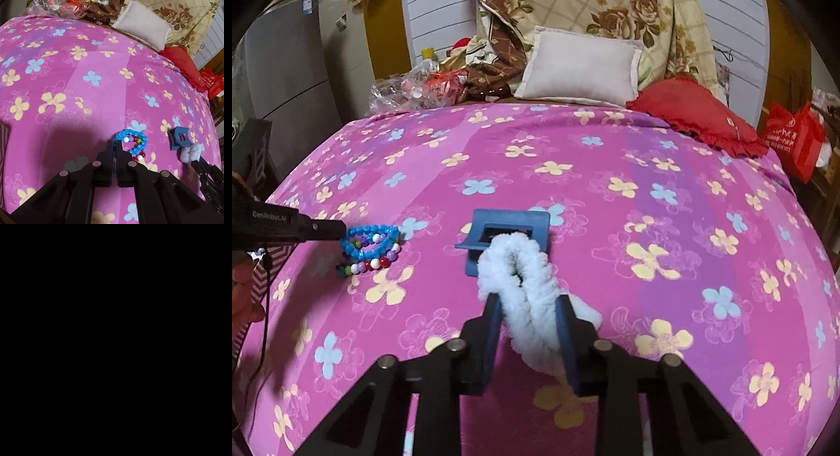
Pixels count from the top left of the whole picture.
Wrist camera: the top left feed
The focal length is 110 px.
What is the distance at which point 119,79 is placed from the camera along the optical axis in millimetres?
232

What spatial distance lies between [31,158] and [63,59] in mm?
197

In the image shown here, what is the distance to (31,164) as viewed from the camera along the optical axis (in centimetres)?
9.5

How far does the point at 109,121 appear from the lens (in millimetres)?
171

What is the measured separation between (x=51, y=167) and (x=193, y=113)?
1.529 feet

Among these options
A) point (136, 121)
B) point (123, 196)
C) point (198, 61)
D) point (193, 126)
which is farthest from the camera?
point (198, 61)

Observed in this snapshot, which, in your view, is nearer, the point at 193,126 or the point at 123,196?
the point at 123,196

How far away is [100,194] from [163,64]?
455 mm

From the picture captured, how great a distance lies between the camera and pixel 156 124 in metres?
0.212

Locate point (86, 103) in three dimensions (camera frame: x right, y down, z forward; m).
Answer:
(-0.041, -0.014, 0.171)

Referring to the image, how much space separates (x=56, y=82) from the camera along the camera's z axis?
0.539 feet

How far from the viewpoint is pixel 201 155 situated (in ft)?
0.792

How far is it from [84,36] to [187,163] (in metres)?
0.469

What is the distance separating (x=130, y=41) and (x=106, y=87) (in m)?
0.313

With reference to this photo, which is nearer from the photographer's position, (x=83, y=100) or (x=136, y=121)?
(x=83, y=100)

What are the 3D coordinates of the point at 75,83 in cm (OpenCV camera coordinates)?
(-6.5, -5.1, 18.0)

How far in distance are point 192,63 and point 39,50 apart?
0.826m

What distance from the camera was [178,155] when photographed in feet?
0.646

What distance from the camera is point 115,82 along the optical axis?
22.1cm

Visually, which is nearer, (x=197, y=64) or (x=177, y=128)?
(x=177, y=128)

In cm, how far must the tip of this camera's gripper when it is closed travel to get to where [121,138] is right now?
3.0

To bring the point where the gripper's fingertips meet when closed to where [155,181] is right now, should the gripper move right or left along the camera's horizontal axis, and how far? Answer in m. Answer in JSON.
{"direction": "right", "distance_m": 0.026}

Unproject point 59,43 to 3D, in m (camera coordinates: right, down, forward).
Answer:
(-0.146, -0.191, 0.221)

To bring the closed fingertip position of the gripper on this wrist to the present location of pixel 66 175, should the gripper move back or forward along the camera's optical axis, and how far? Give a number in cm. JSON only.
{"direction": "back", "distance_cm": 6.9}

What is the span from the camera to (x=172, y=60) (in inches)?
20.75

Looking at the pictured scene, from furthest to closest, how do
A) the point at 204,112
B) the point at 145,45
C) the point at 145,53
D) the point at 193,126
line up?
the point at 145,45 → the point at 204,112 → the point at 145,53 → the point at 193,126

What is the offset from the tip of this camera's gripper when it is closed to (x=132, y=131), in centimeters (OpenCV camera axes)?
(3.0, -0.7, 3.8)
